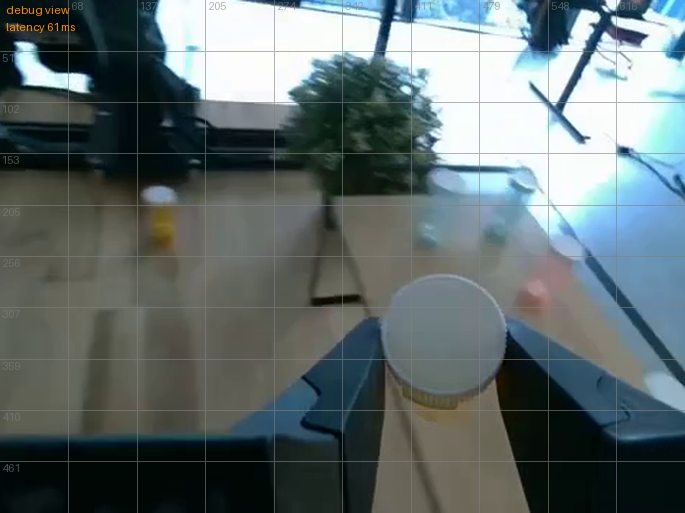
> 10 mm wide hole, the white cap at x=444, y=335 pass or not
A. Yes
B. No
B
